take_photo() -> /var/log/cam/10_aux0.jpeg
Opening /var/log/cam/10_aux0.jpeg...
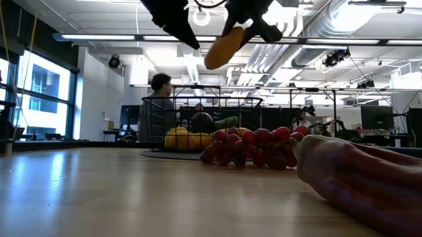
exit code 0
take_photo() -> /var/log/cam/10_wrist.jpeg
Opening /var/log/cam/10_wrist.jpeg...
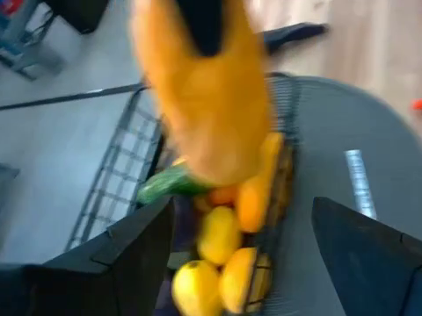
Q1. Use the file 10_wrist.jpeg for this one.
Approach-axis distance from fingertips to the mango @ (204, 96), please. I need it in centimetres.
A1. 5.7 centimeters

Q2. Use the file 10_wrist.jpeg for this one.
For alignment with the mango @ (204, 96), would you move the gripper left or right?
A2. Left

